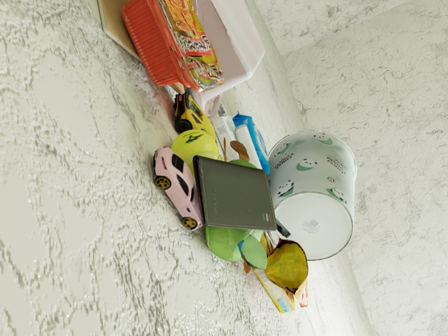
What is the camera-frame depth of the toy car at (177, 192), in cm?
67.1
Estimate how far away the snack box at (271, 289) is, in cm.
98.1
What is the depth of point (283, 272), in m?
0.90
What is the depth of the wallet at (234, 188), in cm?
69.9
